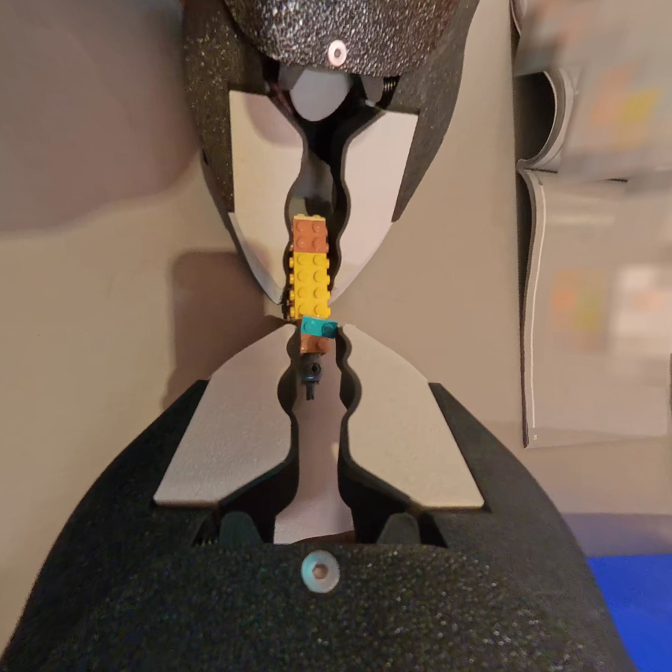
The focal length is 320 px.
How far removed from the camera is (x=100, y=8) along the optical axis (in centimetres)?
16.8

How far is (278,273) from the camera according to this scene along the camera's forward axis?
15.4 cm

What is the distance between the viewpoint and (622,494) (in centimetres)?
24.0

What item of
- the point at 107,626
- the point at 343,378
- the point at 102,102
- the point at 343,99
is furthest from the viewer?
the point at 102,102

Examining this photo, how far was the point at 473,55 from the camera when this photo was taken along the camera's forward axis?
0.23 metres

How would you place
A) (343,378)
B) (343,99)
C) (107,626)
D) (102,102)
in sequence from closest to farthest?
(107,626) < (343,378) < (343,99) < (102,102)

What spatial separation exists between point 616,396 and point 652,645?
15.3cm

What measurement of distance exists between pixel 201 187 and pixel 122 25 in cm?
9.1

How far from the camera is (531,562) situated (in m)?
0.06

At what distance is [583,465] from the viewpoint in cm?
23.2

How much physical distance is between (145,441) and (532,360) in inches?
9.21

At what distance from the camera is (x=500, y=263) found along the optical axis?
0.739 ft

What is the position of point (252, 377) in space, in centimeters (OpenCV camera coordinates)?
(-2.6, 1.3, 9.4)

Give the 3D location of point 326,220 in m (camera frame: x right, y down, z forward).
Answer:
(-0.007, -0.068, 0.194)

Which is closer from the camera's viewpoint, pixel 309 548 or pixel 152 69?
pixel 309 548

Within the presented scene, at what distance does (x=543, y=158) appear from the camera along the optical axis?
8.41 inches

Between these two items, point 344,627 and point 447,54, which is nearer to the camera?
point 344,627

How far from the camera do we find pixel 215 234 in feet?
0.58

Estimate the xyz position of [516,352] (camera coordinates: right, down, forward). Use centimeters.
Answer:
(12.1, 1.2, 22.4)

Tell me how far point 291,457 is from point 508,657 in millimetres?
46

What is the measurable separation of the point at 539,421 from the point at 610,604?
9.9cm

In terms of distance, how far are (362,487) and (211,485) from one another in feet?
0.11

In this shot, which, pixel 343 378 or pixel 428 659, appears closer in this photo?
pixel 428 659
